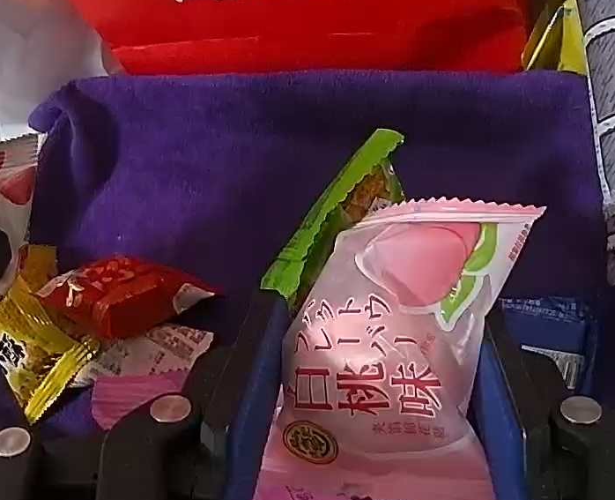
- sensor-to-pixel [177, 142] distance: 287 mm
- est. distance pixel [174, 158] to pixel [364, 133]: 108 mm
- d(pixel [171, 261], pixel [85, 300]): 59 mm
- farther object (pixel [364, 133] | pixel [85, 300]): Pixel [364, 133]
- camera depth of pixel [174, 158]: 287 mm
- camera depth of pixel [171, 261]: 259 mm
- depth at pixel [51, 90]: 310 mm
